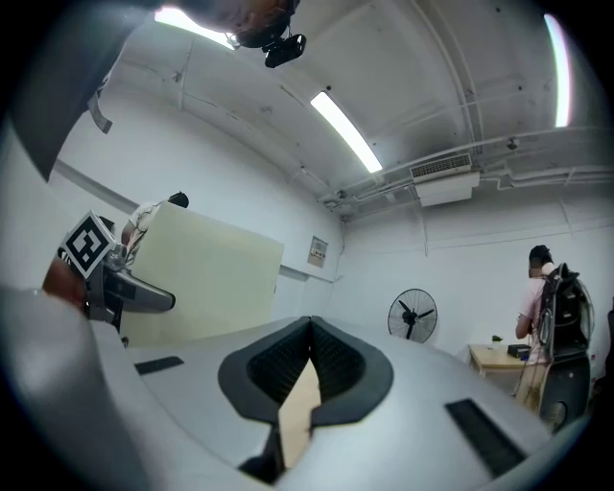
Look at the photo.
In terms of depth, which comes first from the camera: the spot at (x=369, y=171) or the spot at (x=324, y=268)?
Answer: spot at (x=369, y=171)
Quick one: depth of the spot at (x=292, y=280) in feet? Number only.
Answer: 8.3
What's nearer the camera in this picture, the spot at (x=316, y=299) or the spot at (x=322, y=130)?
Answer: spot at (x=322, y=130)
